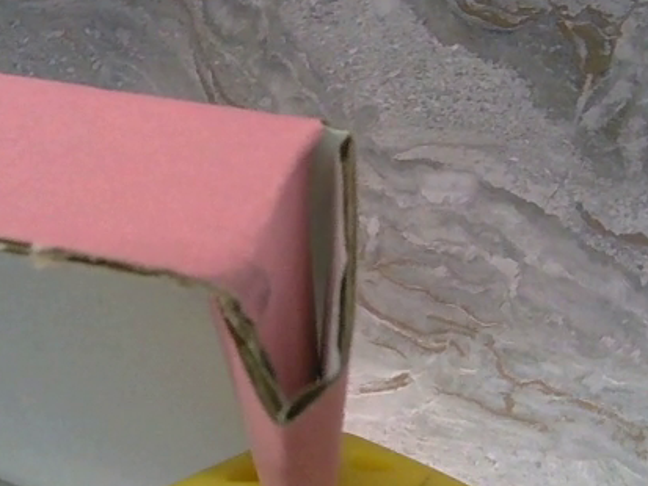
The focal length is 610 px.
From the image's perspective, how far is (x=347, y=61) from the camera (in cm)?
29.1

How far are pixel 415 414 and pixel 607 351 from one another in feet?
0.278

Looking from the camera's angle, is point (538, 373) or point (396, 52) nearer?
point (538, 373)

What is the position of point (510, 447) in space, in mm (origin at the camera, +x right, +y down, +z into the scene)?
(79, 87, 263)

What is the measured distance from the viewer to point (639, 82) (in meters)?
0.264

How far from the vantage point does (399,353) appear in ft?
0.904

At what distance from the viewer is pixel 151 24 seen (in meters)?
0.314

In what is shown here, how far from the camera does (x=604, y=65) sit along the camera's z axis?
267mm

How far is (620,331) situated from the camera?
0.258 meters

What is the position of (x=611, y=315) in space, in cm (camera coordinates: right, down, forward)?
(11.9, 3.0, 25.9)

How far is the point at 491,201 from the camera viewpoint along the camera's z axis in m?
0.273

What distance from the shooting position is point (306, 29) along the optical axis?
296 millimetres

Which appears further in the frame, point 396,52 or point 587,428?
point 396,52

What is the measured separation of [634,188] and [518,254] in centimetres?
5.4

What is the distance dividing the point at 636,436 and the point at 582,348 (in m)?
0.040

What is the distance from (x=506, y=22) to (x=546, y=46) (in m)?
0.021

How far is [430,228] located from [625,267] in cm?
8.2

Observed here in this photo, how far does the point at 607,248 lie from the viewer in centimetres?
26.1

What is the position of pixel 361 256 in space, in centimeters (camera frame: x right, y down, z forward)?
(1.7, 0.6, 28.2)

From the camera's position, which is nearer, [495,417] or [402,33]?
[495,417]

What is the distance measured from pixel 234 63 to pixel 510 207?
0.491ft
